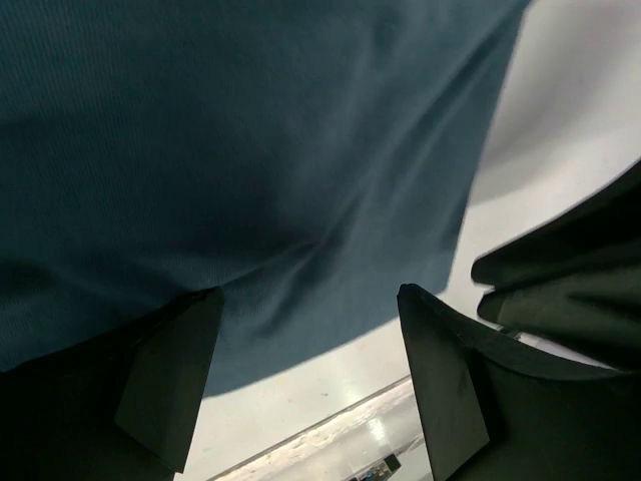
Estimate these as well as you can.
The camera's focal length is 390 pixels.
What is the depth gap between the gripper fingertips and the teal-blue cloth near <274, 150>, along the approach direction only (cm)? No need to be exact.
1

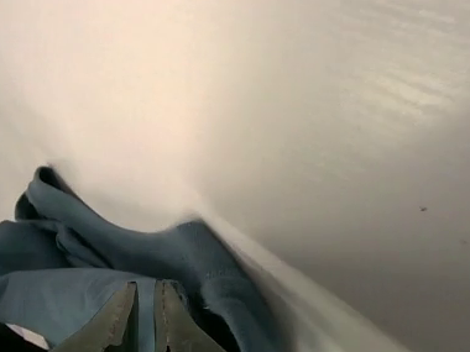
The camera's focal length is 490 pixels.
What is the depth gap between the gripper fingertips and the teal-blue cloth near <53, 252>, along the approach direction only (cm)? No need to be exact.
10

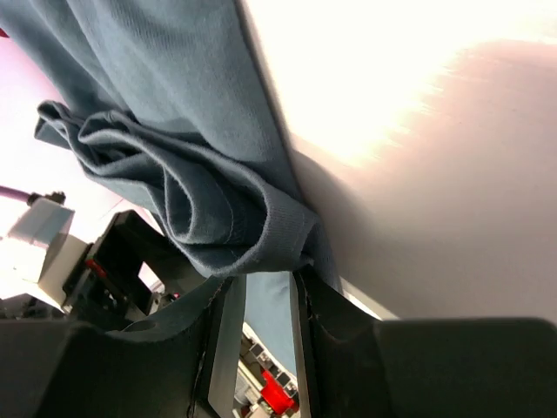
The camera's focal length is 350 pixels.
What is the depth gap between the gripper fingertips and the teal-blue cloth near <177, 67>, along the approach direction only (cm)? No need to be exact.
3

